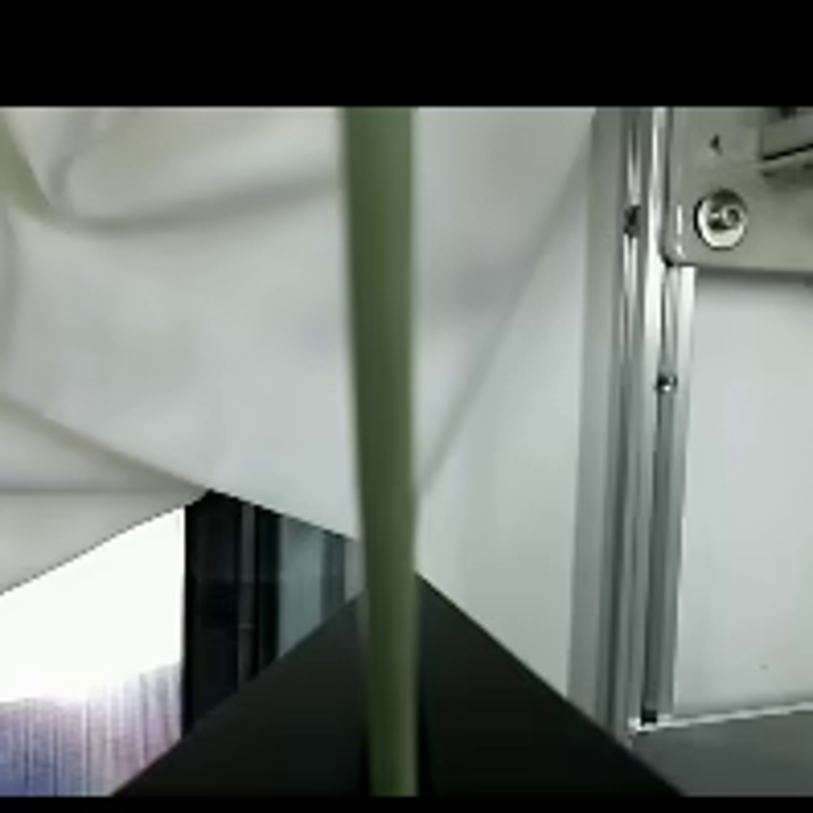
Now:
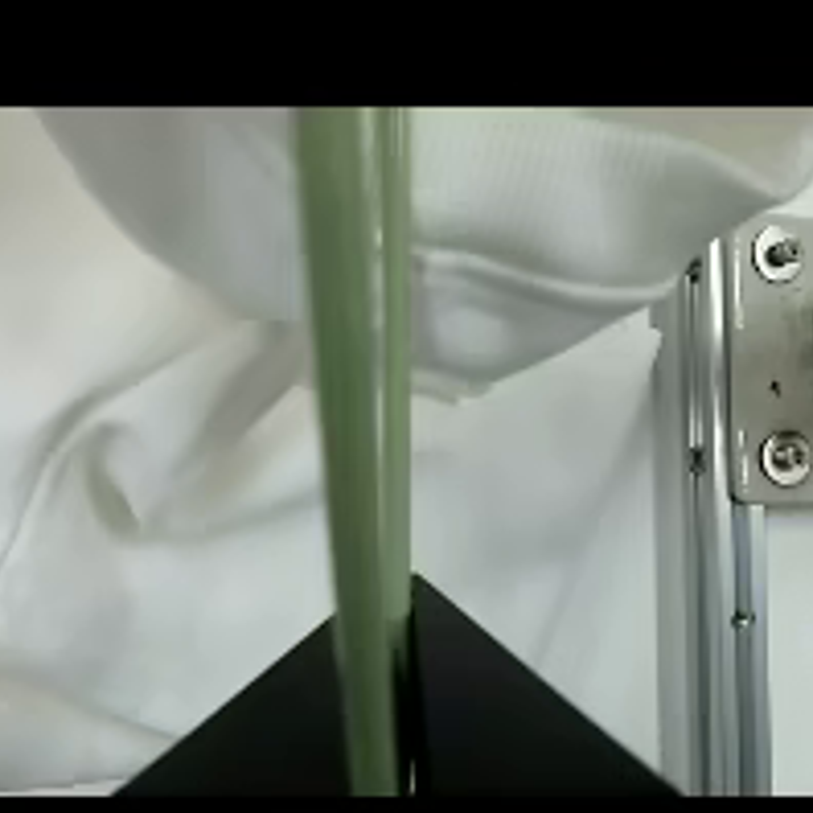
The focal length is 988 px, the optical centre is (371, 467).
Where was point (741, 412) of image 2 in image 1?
[679, 170]
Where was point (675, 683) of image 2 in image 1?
[595, 445]
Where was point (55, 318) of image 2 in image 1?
out of view
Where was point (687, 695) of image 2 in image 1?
[607, 457]
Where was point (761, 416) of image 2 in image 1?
[699, 175]
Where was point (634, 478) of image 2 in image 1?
[567, 235]
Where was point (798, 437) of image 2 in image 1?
[735, 198]
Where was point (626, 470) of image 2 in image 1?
[559, 226]
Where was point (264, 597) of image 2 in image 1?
[175, 312]
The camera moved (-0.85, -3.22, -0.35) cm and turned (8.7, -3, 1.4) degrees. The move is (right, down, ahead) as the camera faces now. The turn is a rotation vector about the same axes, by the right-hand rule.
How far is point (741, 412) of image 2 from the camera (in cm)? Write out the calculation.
Same point in image 1: (679, 170)
Lens distortion: small
Corrected for the turn = (679, 170) rotated by (-8.7, 3, -1.4) degrees = (720, 316)
Disparity in y = 316 - 412 = -96 px
Pixels from centre = 316 - 467 = -151 px
Depth = (focal length * move down - pixels from centre * move ahead) / disparity = (988 * (-3.22) - (-151) * (-0.35)) / (-96) = (-3181.36 - 52.85) / (-96) = -3234.21 / (-96) = 33.7 cm
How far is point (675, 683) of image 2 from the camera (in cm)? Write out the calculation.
Same point in image 1: (595, 445)
Lens distortion: small
Corrected for the turn = (595, 445) rotated by (-8.7, 3, -1.4) degrees = (653, 590)
Disparity in y = 590 - 683 = -93 px
Pixels from centre = 590 - 467 = 123 px
Depth = (focal length * move down - pixels from centre * move ahead) / disparity = (988 * (-3.22) - 123 * (-0.35)) / (-93) = (-3181.36 - (-43.05)) / (-93) = -3138.31 / (-93) = 33.7 cm
